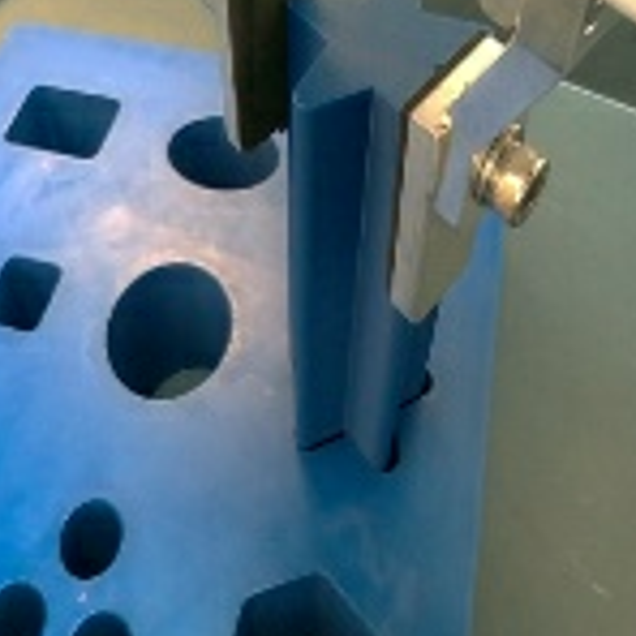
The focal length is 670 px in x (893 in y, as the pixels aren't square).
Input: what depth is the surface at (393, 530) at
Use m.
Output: approximately 0.193 m
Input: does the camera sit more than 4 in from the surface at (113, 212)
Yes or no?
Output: yes
